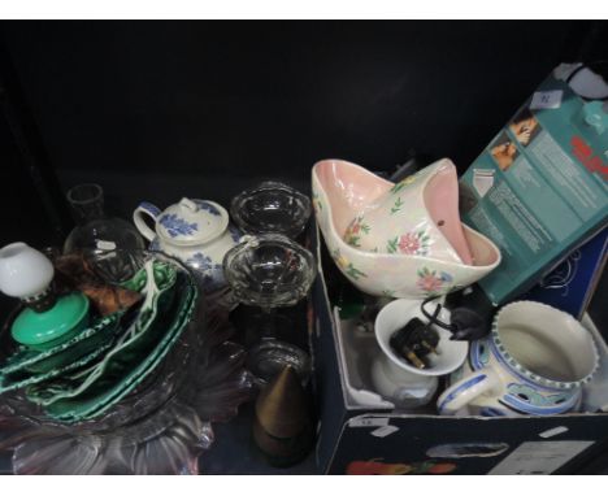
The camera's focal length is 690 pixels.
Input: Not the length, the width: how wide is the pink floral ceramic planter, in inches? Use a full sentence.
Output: The width of the pink floral ceramic planter is 9.8in.
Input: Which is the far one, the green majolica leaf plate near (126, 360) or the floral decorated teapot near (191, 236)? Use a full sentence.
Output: Of the green majolica leaf plate near (126, 360) and the floral decorated teapot near (191, 236), the camera is farther from the floral decorated teapot.
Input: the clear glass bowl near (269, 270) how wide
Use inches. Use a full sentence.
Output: Side to side, the width of the clear glass bowl near (269, 270) is about 4.5in.
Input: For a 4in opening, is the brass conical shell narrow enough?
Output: Yes
